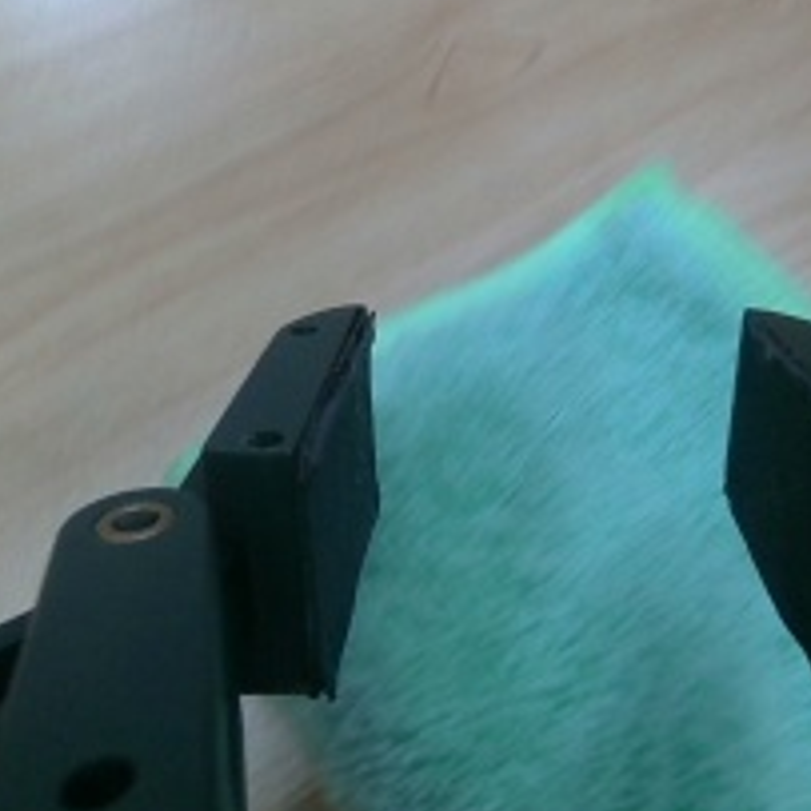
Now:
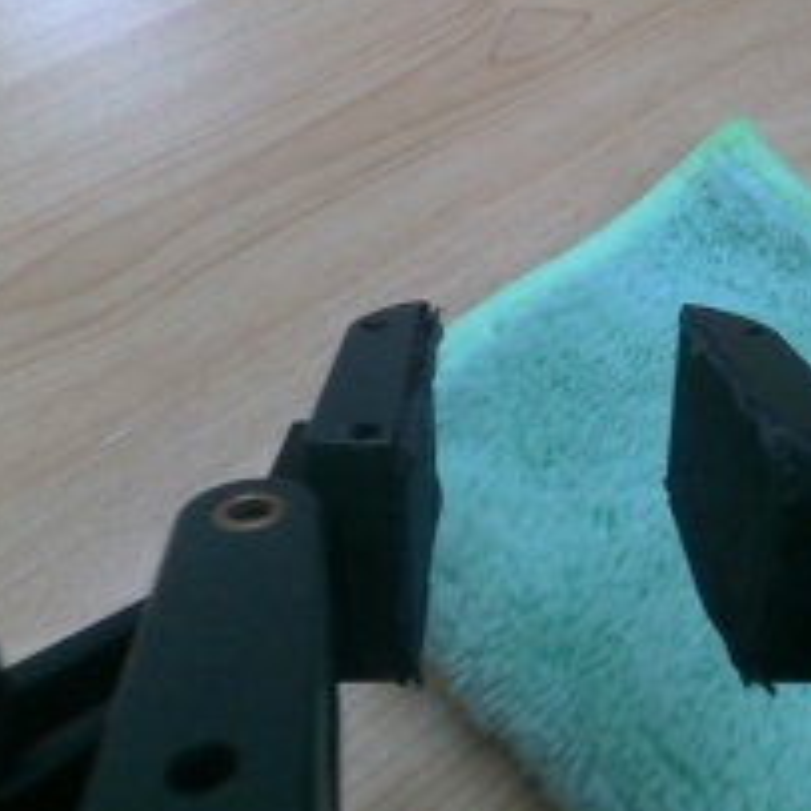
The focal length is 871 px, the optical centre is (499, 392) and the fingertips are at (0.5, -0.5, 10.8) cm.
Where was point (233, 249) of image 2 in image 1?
[128, 315]
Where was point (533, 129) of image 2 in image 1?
[469, 178]
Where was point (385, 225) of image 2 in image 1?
[300, 287]
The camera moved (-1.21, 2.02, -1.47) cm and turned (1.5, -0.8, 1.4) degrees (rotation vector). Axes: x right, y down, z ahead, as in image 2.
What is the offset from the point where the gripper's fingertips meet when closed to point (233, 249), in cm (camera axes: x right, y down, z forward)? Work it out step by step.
Match in image 1: (128, 315)
Lens distortion: small
Without the rotation = (128, 315) rotated by (-1.5, 0.8, -1.4) degrees = (141, 347)
Disparity in y = 347 − 249 = 98 px
Pixels from centre = 347 − 392 = -45 px
Depth = (focal length × move down − pixels from centre × move ahead) / disparity = (871 × 2.02 − (-45) × (-1.47)) / 98 = (1759.42 − 66.15) / 98 = 1693.27 / 98 = 17.3 cm
Right of the camera = (x − centre x) × depth / focal length = (233 − 499) × 17.3 / 871 = -5.3 cm
Down from the camera = (y − centre y) × depth / focal length = (249 − 392) × 17.3 / 871 = -2.8 cm
From the fingertips = (right, down, depth) − fingertips = (-5.3, -2.8, 17.3) − (0.5, -0.5, 10.8) = (-5.8, -2.3, 6.5) cm
Between the fingers? no
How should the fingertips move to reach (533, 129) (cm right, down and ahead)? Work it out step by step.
Match in image 1: (469, 178)
Lens distortion: small
Without the rotation = (469, 178) rotated by (-1.5, 0.8, -1.4) degrees = (476, 203)
Disparity in y = 203 − 129 = 74 px
Pixels from centre = 203 − 392 = -189 px
Depth = (focal length × move down − pixels from centre × move ahead) / disparity = (871 × 2.02 − (-189) × (-1.47)) / 74 = (1759.42 − 277.83) / 74 = 1481.59 / 74 = 20.0 cm
Right of the camera = (x − centre x) × depth / focal length = (533 − 499) × 20.0 / 871 = 0.8 cm
Down from the camera = (y − centre y) × depth / focal length = (129 − 392) × 20.0 / 871 = -6.0 cm
From the fingertips = (right, down, depth) − fingertips = (0.8, -6.0, 20.0) − (0.5, -0.5, 10.8) = (0.3, -5.5, 9.2) cm
Between the fingers? no
